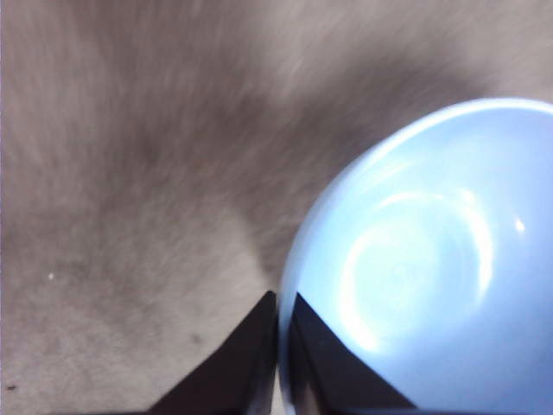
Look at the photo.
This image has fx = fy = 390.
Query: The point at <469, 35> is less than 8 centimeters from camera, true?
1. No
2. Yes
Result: 1
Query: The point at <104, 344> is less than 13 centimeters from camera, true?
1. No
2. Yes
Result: 1
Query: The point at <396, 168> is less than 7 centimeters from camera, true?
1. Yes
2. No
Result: 2
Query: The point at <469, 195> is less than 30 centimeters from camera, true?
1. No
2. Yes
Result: 2
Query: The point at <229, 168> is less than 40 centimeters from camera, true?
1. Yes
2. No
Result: 1
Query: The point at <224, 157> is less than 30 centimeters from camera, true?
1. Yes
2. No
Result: 1
